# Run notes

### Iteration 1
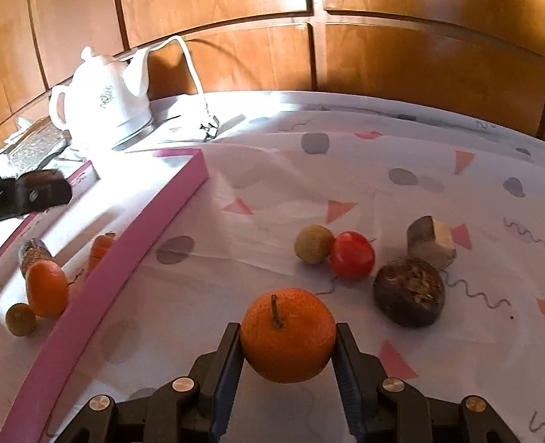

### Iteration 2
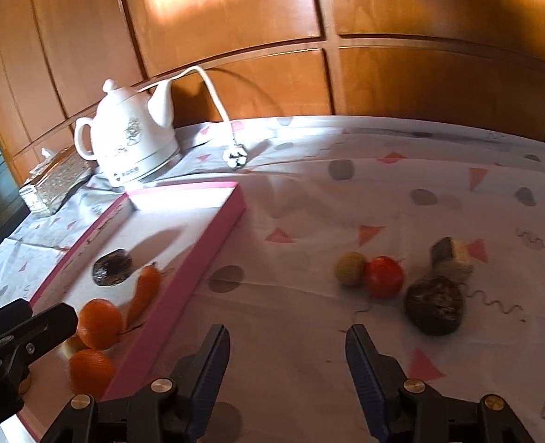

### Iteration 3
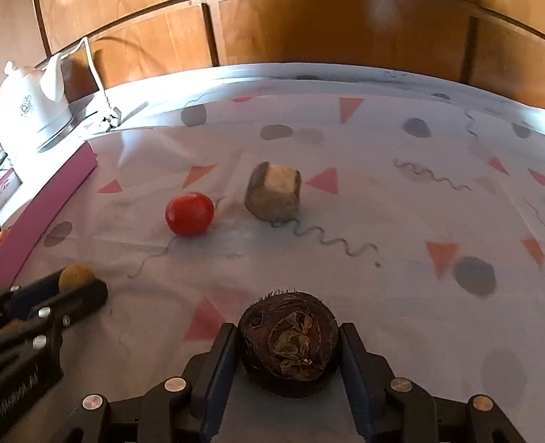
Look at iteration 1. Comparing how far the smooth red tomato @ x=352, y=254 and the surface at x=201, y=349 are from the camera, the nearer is the surface at x=201, y=349.
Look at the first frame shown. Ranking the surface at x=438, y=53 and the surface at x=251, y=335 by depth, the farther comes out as the surface at x=438, y=53.
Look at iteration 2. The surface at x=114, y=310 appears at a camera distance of 188 mm.
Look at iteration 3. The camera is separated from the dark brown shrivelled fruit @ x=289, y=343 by 98 mm.
